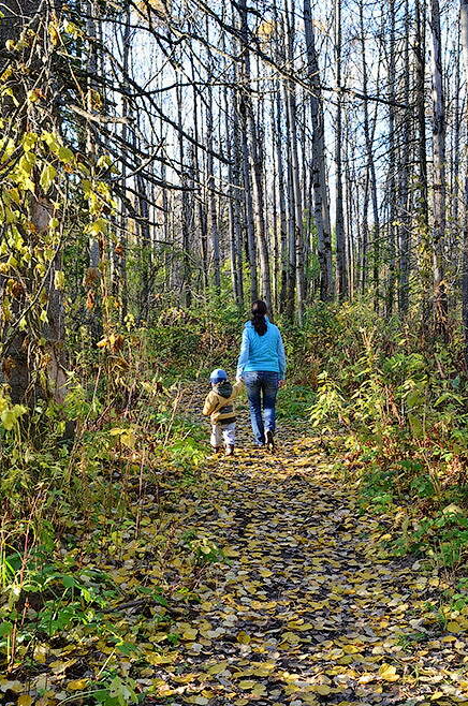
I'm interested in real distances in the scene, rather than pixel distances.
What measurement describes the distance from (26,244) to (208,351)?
10559 mm

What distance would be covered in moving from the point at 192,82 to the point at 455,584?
3.64 metres

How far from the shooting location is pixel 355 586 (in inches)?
184

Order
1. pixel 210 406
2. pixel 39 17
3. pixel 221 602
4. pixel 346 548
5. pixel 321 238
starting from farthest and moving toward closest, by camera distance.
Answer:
pixel 321 238 > pixel 210 406 > pixel 346 548 > pixel 221 602 > pixel 39 17

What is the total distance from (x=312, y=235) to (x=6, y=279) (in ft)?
73.3

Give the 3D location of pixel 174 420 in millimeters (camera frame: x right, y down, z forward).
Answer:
(-617, 711, 6663)

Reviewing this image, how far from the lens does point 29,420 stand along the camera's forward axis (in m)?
4.29

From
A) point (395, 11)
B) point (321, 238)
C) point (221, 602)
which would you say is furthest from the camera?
point (395, 11)

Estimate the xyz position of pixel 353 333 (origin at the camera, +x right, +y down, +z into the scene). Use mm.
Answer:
(1970, -312, 10399)

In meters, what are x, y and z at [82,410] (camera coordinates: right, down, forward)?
(-1.21, 0.47, 5.16)

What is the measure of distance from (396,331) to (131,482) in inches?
243

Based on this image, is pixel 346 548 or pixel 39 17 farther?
pixel 346 548

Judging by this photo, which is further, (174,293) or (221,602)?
(174,293)

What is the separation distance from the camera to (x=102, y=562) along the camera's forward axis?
4.63 m

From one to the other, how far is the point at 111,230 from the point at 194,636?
8.70 ft

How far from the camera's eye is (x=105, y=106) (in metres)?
2.90

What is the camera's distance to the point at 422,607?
13.6ft

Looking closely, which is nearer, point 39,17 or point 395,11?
point 39,17

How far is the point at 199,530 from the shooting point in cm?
558

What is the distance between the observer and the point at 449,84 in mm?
26391

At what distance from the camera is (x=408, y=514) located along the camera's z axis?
17.7ft

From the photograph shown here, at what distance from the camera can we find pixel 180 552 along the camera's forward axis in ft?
16.6

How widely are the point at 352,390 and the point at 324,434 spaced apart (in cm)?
103
